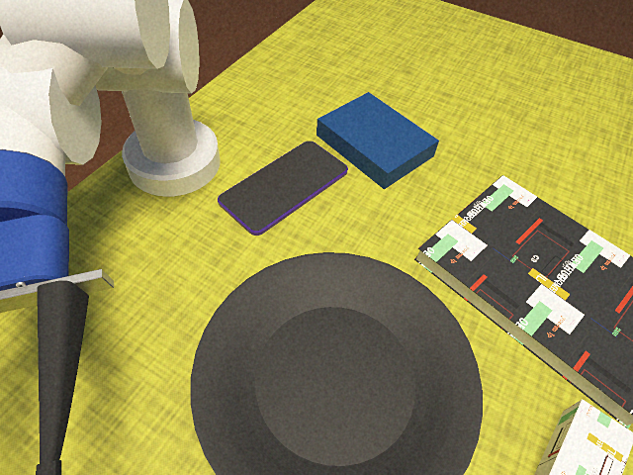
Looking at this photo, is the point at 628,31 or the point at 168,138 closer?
the point at 168,138

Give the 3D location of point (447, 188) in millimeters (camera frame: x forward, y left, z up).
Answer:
(578, -166, 62)

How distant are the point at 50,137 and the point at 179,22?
0.161 metres

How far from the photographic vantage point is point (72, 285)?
283mm

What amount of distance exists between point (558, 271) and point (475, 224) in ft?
0.320

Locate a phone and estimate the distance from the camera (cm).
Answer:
(282, 187), 55.5 cm

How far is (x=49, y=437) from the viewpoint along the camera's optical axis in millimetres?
247

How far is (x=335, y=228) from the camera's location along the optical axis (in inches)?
20.93

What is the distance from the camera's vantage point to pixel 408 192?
57.1cm

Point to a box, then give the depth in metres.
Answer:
(376,139), 0.584 metres

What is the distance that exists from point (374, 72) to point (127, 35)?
481mm

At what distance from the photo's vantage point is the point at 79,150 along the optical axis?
14.56 inches

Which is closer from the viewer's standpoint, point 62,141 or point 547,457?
point 62,141

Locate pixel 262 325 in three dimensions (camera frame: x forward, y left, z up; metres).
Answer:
(0.445, 0.052, -0.085)

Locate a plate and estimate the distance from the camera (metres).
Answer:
(335,374), 0.422 metres

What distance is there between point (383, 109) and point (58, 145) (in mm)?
413

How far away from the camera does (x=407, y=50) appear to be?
0.767 m

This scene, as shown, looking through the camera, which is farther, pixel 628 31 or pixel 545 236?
pixel 628 31

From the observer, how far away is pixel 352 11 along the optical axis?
839mm

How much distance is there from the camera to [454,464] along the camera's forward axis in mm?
365
